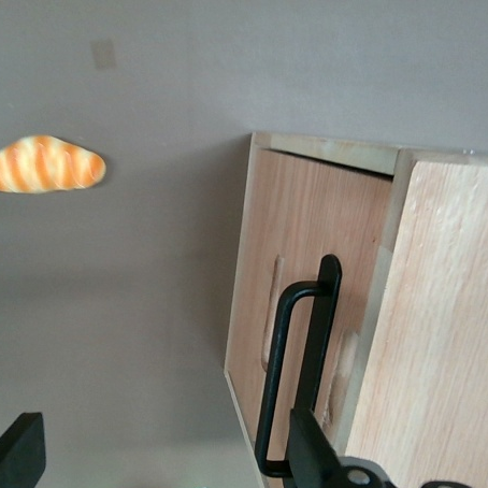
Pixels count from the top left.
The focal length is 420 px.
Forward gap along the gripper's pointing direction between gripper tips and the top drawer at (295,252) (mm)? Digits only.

201

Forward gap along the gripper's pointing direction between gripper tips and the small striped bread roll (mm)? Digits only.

312

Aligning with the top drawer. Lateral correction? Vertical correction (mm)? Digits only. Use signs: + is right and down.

98, -30

